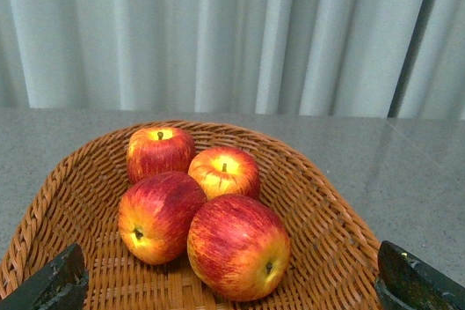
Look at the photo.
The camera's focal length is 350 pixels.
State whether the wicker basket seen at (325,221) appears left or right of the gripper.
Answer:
right
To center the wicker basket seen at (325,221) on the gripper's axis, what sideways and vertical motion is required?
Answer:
right by 9.5 centimeters, then down by 10.0 centimeters
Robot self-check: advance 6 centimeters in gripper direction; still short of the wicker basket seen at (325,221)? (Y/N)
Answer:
Y
